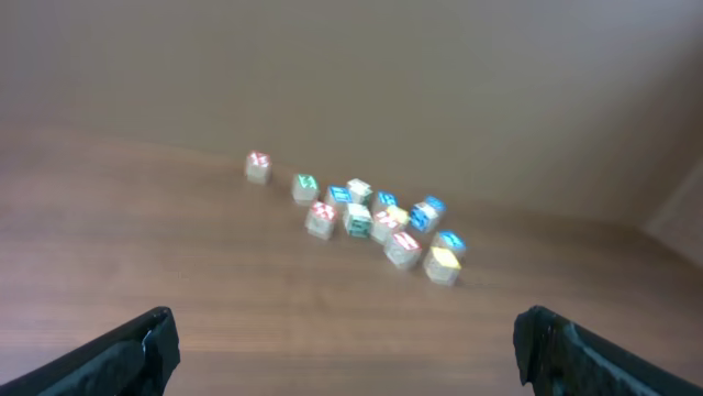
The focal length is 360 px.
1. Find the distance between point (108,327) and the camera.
Along the camera's viewing axis, point (108,327) is 11.0in out.
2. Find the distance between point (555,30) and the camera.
Along the camera's viewing axis, point (555,30) is 23.5in out.
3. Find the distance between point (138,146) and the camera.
Along the camera's viewing axis, point (138,146) is 21.6in out.
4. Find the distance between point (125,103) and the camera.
Along the camera's viewing axis, point (125,103) is 21.0in out.
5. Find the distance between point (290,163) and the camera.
Along the camera's viewing axis, point (290,163) is 24.9in out.
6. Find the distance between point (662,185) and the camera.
Along the camera's viewing axis, point (662,185) is 32.8in out.
